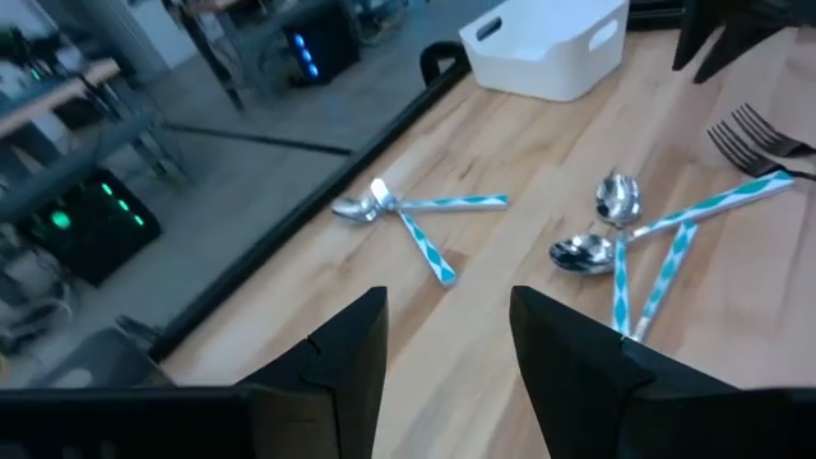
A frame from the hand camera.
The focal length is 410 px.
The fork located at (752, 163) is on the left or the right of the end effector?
The answer is right.
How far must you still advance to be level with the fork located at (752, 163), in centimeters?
Looks like 26.9cm.
